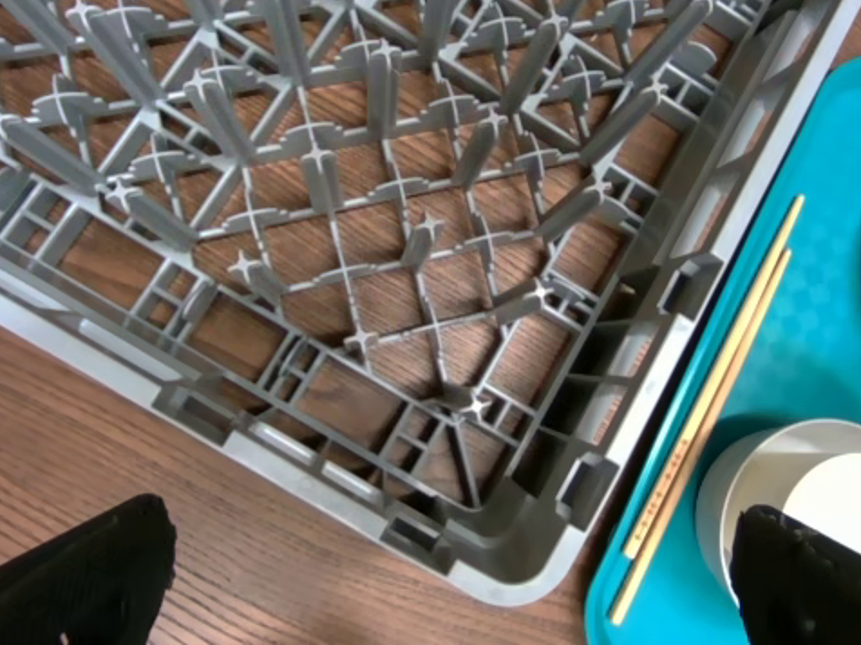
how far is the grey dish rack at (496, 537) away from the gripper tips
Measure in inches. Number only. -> 7.2
